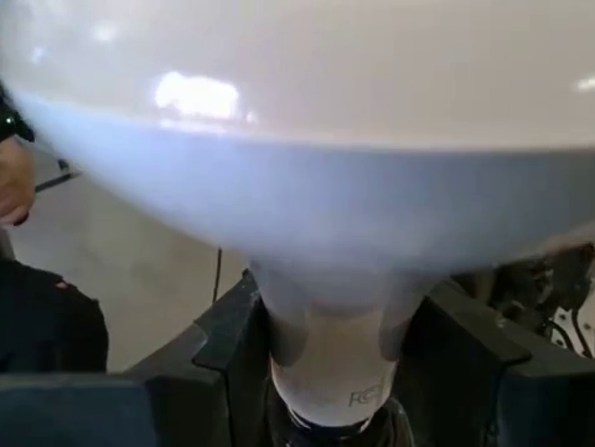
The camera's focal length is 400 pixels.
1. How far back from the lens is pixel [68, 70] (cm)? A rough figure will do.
about 5 centimetres
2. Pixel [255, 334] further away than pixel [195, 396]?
yes
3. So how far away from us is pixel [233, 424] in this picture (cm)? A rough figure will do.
about 6 centimetres
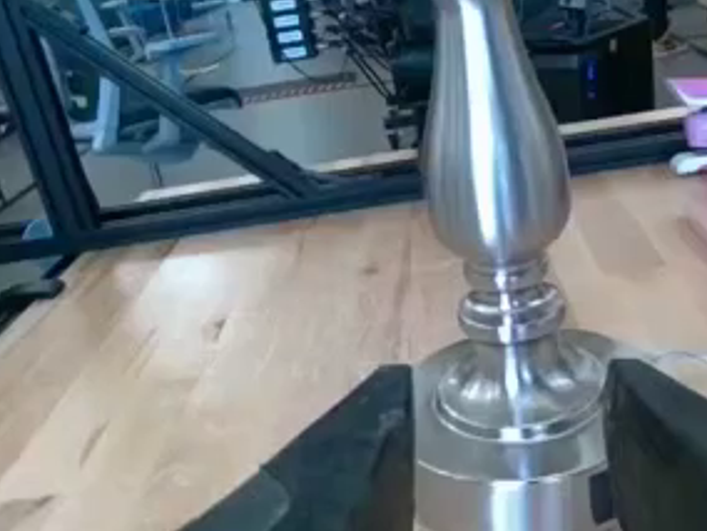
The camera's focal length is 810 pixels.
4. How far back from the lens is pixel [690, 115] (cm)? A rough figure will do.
about 67 centimetres
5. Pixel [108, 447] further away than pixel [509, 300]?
yes
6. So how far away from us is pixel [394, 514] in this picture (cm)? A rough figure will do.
about 8 centimetres
